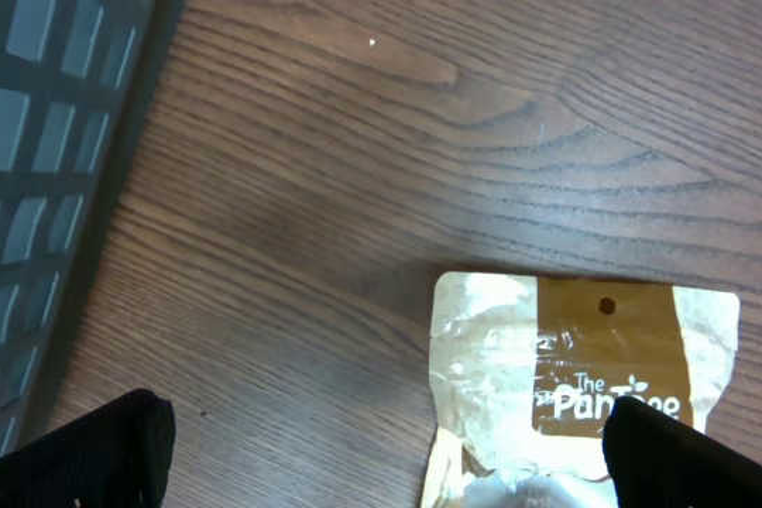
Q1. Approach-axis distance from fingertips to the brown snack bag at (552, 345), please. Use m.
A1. 0.083 meters.

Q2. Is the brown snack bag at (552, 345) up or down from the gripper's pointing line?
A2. Down.

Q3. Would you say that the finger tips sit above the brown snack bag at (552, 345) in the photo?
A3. No.

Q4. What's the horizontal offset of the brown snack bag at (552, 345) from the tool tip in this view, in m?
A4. Right: 0.071 meters.

